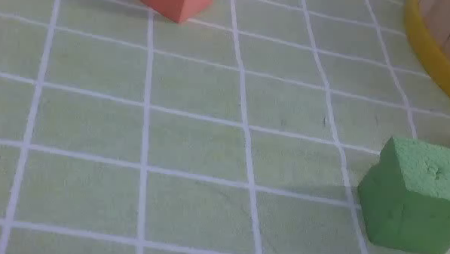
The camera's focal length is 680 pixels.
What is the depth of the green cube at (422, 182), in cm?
28.5
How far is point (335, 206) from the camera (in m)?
0.29
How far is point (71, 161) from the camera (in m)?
0.26
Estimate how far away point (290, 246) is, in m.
0.27
